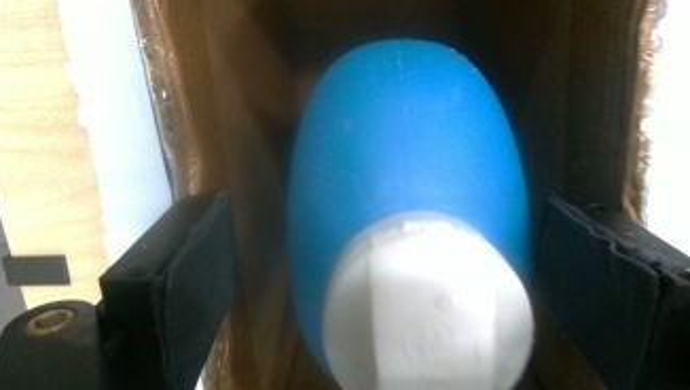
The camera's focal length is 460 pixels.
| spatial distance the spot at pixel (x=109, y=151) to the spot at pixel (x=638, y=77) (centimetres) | 26.3 |
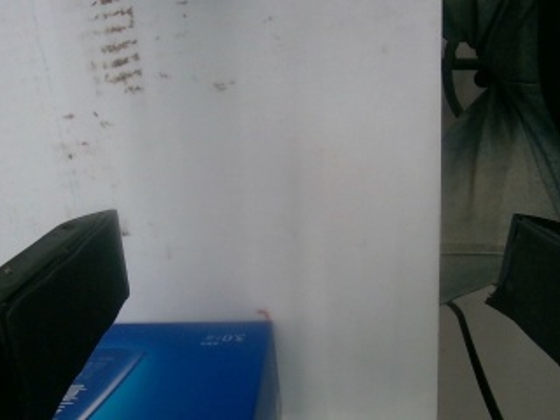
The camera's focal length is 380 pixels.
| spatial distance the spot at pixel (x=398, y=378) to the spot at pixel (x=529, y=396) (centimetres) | 99.6 |
